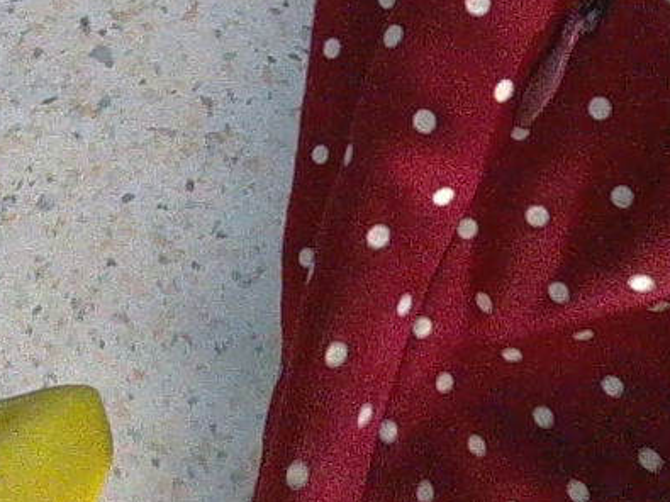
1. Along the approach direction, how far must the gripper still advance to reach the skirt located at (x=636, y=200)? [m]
0.017 m.
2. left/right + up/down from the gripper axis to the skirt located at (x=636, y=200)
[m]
Right 0.030 m, up 0.027 m.
